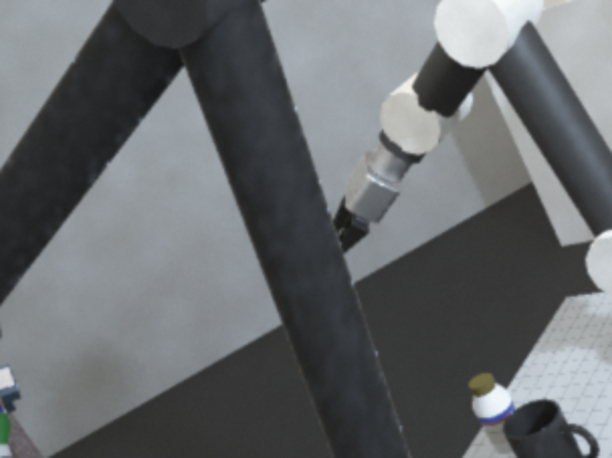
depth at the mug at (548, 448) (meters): 1.016
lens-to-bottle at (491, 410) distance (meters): 1.123
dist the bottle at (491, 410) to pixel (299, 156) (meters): 0.574
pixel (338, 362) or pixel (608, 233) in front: pixel (338, 362)
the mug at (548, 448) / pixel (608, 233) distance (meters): 0.263
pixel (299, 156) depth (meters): 0.665
